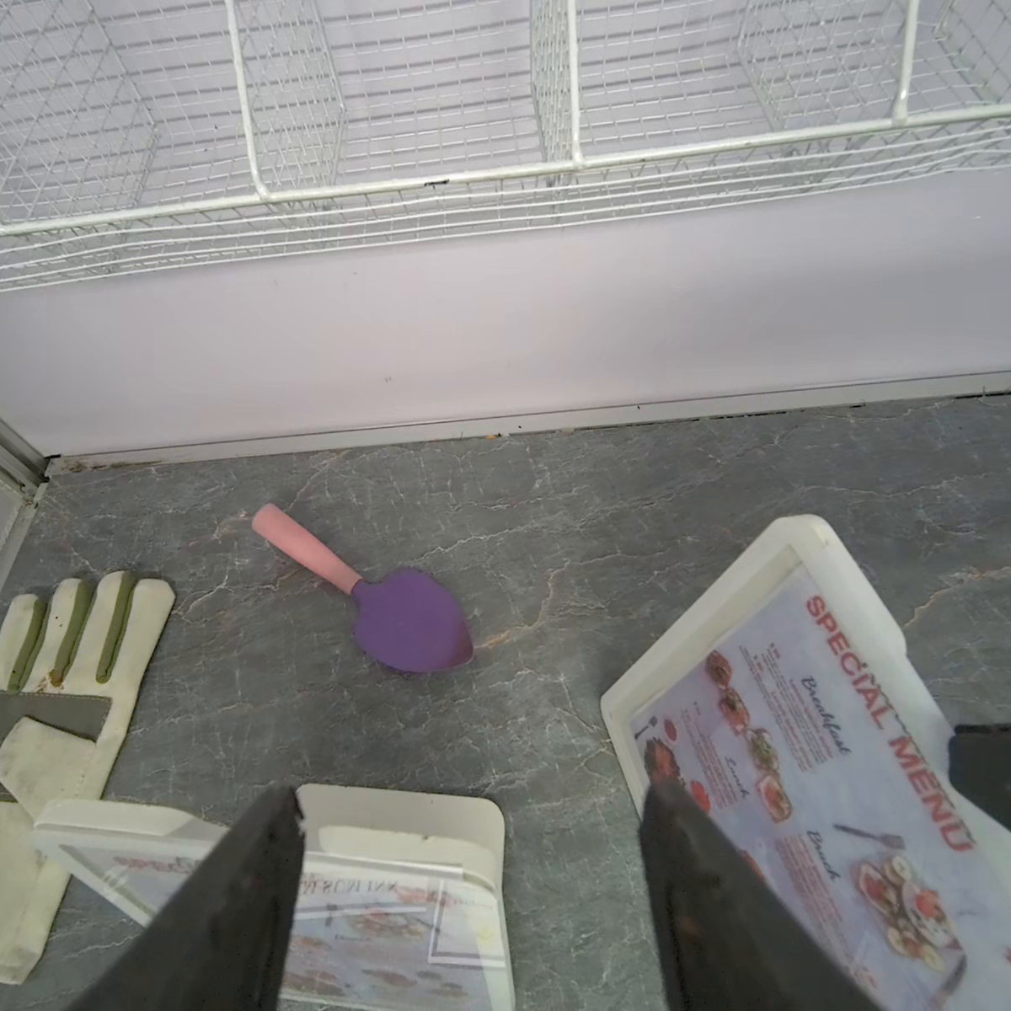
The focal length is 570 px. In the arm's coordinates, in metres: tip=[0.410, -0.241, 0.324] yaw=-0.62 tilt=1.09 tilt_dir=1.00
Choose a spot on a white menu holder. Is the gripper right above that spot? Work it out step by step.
White menu holder: pixel (397, 942)
Going straight down, the gripper lands at: (487, 869)
Error right in the image ≈ -0.039 m
Error up in the image ≈ -0.018 m
Image right, in the arm's axes = (cos(yaw), sin(yaw)) = (cos(-0.62), sin(-0.62)) = (0.814, -0.581)
Image up, in the arm's axes = (-sin(yaw), cos(yaw)) = (0.581, 0.814)
Move = error right × image right + error up × image up = -0.039 × (0.814, -0.581) + (-0.018) × (0.581, 0.814) = (-0.042, 0.008) m
Goal = tip + move = (0.410, -0.241) + (-0.042, 0.008) = (0.368, -0.233) m
Length of the move = √((-0.042)² + 0.008²) = 0.043 m
Lined up (within 0.02 m)? 0.043 ≥ 0.02, so no
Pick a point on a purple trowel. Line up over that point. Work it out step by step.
Purple trowel: pixel (414, 637)
Going straight down, the gripper lands at: (487, 869)
Error right in the image ≈ -0.061 m
Error up in the image ≈ 0.156 m
Image right, in the arm's axes = (cos(yaw), sin(yaw)) = (cos(-0.62), sin(-0.62)) = (0.814, -0.581)
Image up, in the arm's axes = (-sin(yaw), cos(yaw)) = (0.581, 0.814)
Move = error right × image right + error up × image up = -0.061 × (0.814, -0.581) + 0.156 × (0.581, 0.814) = (0.041, 0.162) m
Goal = tip + move = (0.410, -0.241) + (0.041, 0.162) = (0.451, -0.079) m
Length of the move = √(0.041² + 0.162²) = 0.167 m
Lined up to begin with (within 0.02 m)? 0.167 ≥ 0.02, so no
